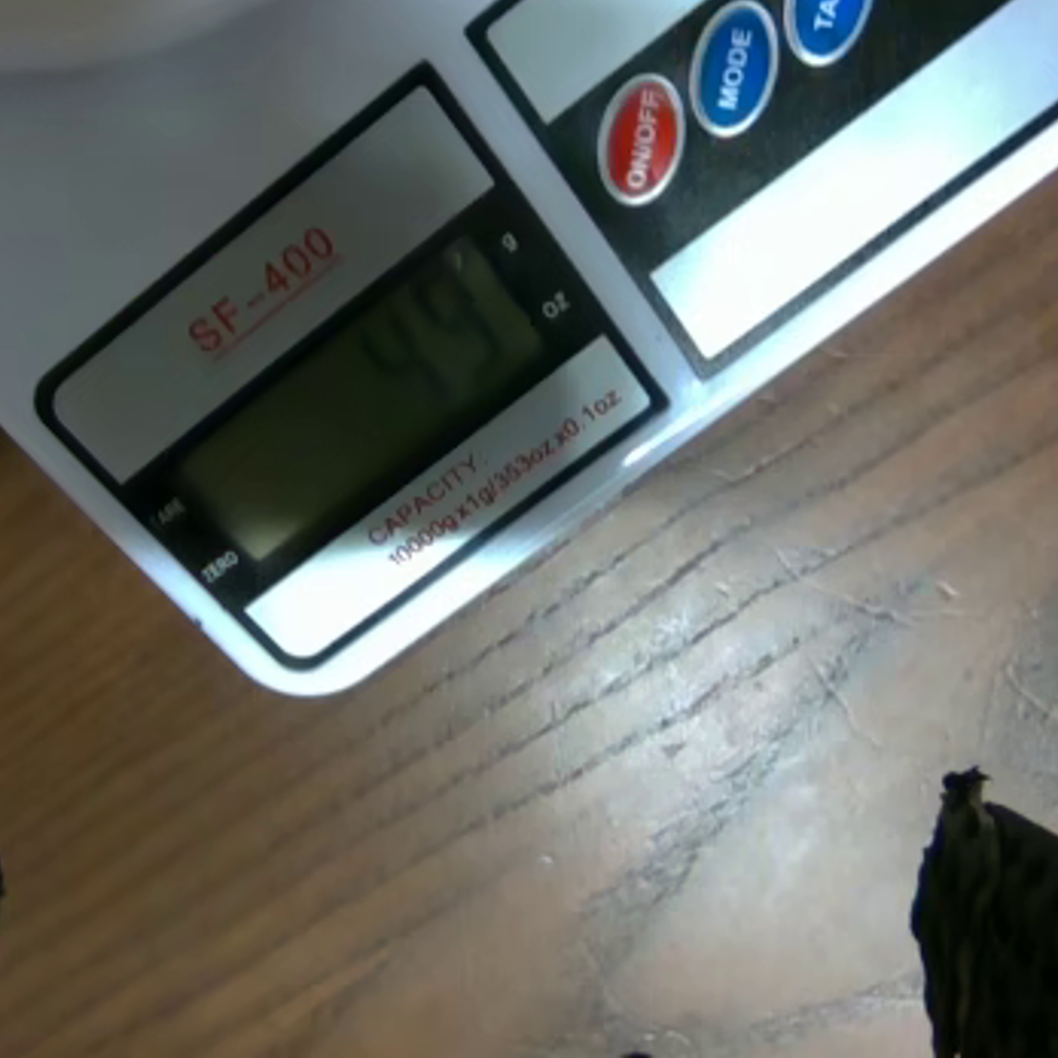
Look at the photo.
Identify the direction, left or right, in which the white rounded-rectangular digital scale seen at column 352, row 266 must move to be horizontally centred in the picture.
Right.
Is the display seen at column 407, row 376 more than 1 centimeter in width? Yes or no?
Yes.
With respect to the display seen at column 407, row 376, what is the relative position of the white rounded-rectangular digital scale seen at column 352, row 266 along the camera's left/right, up/down and forward/back axes? Give it in cm.
Left: 0.7 centimeters, then up: 1.4 centimeters, then back: 0.6 centimeters.
